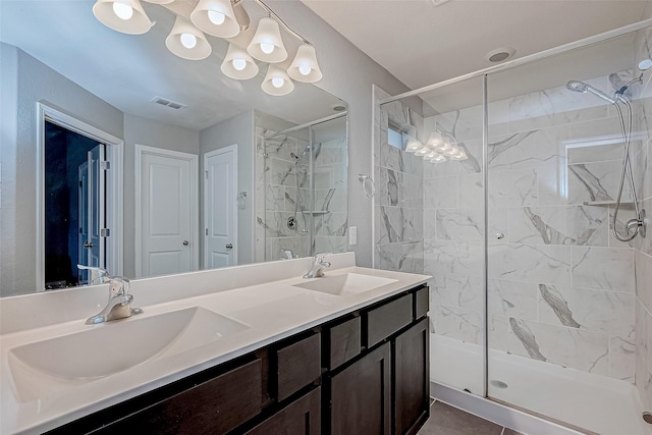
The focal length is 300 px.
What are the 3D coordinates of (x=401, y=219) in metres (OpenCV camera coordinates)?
(0.66, 0.02, 2.61)

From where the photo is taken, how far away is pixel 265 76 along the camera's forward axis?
1528 millimetres

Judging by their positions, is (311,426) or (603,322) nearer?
(311,426)

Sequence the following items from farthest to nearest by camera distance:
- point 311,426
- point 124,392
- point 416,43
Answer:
1. point 416,43
2. point 311,426
3. point 124,392

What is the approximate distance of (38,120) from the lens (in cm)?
85

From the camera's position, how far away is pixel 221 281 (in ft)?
4.25

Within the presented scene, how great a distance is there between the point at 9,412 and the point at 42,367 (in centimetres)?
32

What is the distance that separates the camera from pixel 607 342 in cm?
221

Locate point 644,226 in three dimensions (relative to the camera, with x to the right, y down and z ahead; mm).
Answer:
(1861, 54, 1758)

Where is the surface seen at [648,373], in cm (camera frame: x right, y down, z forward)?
(182, 88, 169)

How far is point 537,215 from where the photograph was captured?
2521 mm

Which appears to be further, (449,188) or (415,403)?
(449,188)

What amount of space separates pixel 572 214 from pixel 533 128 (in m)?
0.77

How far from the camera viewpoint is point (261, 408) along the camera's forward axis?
0.77m

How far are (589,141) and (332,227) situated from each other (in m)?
2.09

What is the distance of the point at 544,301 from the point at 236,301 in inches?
101

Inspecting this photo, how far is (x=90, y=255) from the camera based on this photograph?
3.19 feet

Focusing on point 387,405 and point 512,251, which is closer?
point 387,405

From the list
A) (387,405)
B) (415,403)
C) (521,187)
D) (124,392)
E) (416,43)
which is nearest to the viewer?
(124,392)

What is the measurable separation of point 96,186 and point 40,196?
14 cm

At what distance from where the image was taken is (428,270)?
2965 mm

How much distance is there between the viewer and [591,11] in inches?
68.2

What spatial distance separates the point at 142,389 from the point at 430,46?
95.3 inches
